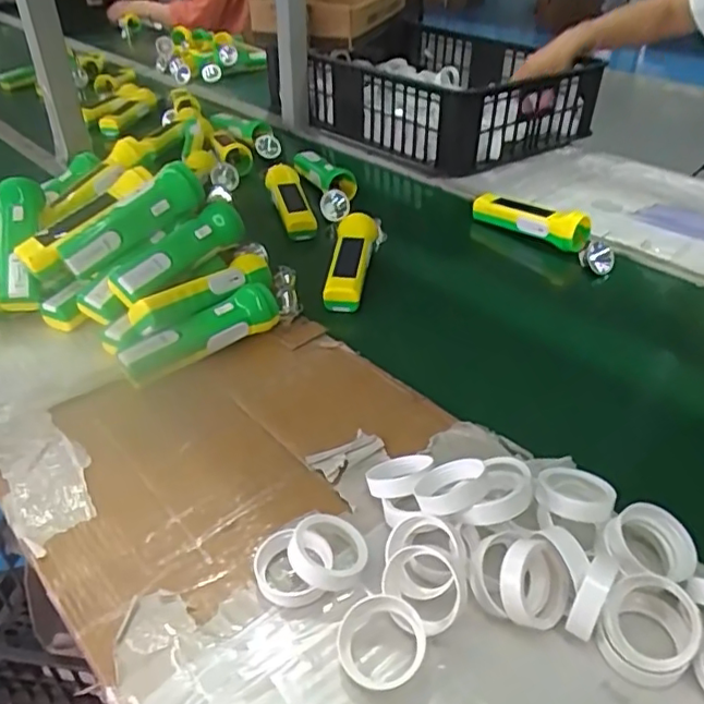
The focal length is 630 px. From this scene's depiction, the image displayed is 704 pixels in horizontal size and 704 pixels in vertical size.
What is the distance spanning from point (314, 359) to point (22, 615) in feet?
2.058

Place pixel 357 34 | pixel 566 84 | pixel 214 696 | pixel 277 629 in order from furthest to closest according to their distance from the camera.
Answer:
1. pixel 357 34
2. pixel 566 84
3. pixel 277 629
4. pixel 214 696

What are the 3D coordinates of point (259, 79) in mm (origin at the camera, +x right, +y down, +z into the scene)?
(-238, -705, 1626)

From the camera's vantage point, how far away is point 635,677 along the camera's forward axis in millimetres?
374

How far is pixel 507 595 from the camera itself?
393 mm

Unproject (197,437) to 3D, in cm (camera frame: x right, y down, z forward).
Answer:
(-13.3, 7.4, 54.4)

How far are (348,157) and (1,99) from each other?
827 mm

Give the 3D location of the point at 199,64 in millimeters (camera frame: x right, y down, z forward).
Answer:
(-385, -726, 1592)

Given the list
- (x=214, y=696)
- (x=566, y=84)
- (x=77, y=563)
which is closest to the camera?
(x=214, y=696)

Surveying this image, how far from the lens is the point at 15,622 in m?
0.904

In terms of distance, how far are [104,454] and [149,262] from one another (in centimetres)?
20.3

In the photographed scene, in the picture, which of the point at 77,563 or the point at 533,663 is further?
the point at 77,563

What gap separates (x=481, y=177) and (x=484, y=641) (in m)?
0.799

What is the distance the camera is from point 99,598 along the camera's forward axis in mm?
428

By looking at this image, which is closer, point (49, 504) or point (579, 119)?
point (49, 504)

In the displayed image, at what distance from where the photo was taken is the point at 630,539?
1.481 ft

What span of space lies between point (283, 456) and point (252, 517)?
0.225 feet

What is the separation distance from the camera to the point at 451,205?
39.54 inches

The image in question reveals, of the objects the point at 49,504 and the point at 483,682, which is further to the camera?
the point at 49,504

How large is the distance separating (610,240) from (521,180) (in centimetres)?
24.3

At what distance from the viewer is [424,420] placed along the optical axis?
55.6cm

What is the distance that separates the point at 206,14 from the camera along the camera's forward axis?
2001 millimetres

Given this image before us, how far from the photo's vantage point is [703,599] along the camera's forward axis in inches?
14.64
